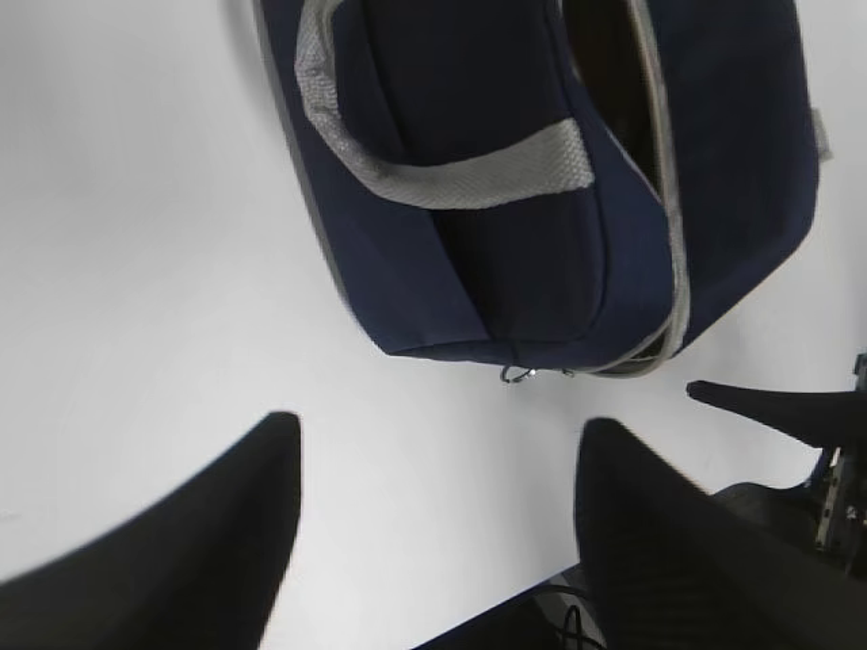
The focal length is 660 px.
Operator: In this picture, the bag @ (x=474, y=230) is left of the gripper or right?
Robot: right
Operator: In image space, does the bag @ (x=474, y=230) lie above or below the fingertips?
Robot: above
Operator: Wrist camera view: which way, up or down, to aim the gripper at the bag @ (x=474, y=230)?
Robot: up
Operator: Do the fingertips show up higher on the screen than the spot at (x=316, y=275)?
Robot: no
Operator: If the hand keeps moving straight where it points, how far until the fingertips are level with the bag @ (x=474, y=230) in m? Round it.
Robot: roughly 0.12 metres
